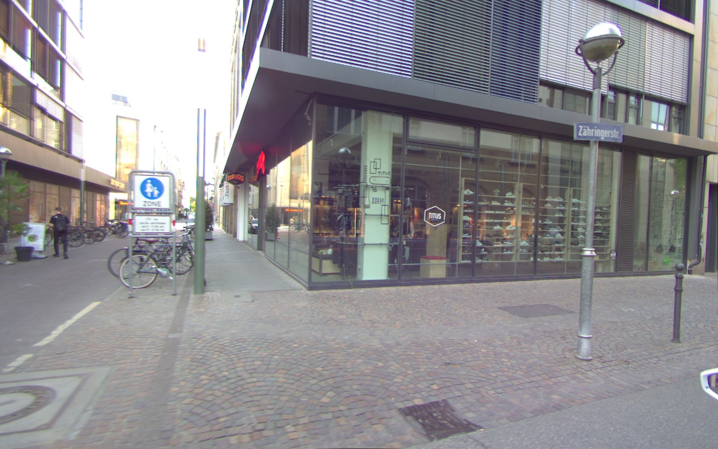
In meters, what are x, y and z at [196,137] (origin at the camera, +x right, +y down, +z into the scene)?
(-3.00, -1.56, 6.69)

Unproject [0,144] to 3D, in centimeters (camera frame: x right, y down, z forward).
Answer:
(-1304, -286, 1330)

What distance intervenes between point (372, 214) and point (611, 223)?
788 centimetres

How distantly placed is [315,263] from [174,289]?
315cm

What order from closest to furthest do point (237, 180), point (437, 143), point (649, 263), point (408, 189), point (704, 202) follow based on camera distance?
1. point (437, 143)
2. point (649, 263)
3. point (704, 202)
4. point (237, 180)
5. point (408, 189)

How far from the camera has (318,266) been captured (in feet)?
28.3

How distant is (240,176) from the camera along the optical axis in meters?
19.5

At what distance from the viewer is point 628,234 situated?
46.0ft

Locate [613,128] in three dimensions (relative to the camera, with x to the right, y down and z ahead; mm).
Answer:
(2970, -1116, 4341)

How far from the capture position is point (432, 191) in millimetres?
20355

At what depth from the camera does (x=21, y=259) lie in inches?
450

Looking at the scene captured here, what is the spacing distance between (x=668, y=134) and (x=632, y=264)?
3.90 metres

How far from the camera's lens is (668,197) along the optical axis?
12.9 metres

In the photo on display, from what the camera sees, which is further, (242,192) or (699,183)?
(242,192)

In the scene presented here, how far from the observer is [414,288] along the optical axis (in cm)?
775

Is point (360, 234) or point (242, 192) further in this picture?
point (242, 192)

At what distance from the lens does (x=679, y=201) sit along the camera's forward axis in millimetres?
12661

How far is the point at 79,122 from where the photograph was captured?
93.8 feet

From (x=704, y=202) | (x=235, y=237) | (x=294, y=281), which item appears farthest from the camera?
(x=235, y=237)

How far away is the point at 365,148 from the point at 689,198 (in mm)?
11701

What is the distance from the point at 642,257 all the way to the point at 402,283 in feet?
28.7

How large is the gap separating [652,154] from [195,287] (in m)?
14.4

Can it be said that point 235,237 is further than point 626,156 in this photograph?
Yes
